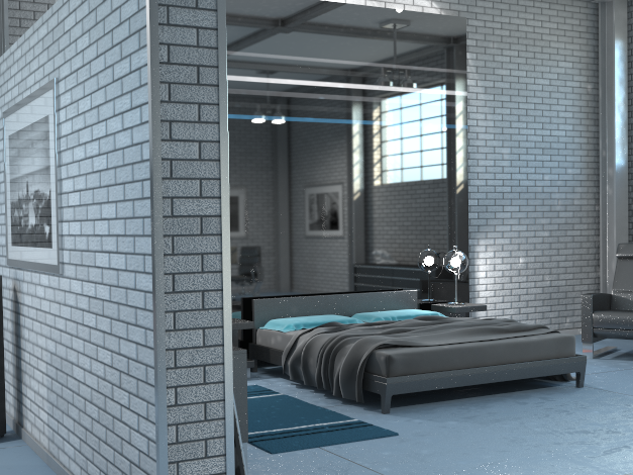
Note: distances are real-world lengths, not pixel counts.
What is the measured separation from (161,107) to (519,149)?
24.1ft

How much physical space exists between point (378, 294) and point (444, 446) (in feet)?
11.7

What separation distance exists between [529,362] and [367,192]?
2745mm

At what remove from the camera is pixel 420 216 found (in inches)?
365

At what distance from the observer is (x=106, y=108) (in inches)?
152

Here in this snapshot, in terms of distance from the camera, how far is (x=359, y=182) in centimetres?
891

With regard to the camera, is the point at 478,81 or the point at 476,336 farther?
the point at 478,81

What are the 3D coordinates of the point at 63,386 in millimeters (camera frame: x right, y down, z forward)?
(-1339, 787, 4679)

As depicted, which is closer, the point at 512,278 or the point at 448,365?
the point at 448,365

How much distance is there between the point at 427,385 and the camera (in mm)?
6420

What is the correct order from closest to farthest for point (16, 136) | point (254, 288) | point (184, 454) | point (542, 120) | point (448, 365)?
point (184, 454) → point (16, 136) → point (448, 365) → point (254, 288) → point (542, 120)

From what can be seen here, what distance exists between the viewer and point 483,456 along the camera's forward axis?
5.11m

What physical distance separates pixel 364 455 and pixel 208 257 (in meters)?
2.19

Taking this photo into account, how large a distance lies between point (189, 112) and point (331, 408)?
3.57 m

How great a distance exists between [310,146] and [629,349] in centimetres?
393

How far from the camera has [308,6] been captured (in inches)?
339

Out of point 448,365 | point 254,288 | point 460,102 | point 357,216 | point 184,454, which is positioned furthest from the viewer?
point 460,102

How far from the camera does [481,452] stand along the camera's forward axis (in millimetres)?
5202

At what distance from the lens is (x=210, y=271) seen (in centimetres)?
345

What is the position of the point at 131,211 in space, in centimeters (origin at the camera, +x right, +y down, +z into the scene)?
(-74, -10, 358)

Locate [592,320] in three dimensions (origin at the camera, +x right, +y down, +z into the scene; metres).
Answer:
(2.65, 0.80, 8.69)

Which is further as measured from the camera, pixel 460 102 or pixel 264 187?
pixel 460 102

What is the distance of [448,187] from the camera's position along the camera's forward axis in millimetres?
9455
